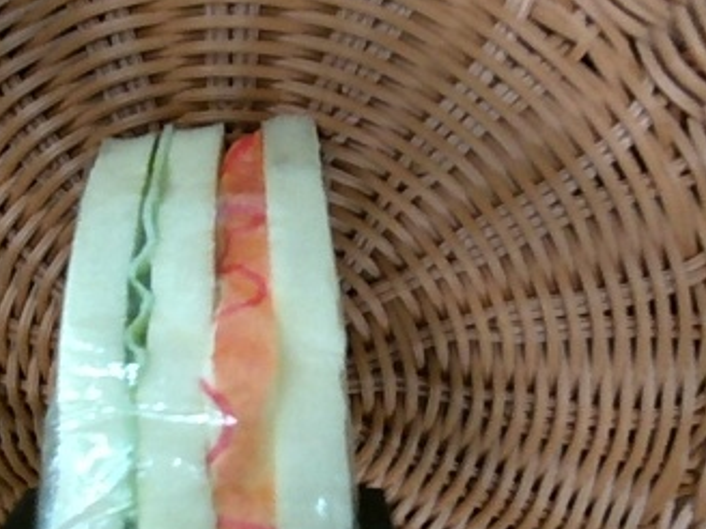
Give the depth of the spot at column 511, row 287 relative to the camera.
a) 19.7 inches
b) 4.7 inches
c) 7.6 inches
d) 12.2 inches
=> c
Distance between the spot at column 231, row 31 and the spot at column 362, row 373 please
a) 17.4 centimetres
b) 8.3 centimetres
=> b
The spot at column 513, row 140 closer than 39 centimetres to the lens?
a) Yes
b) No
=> a
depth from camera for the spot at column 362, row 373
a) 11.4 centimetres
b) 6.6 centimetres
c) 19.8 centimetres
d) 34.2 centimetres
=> c
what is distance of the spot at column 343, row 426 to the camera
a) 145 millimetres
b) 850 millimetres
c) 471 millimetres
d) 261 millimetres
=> a
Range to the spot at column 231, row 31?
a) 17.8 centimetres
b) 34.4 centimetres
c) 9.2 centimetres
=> a
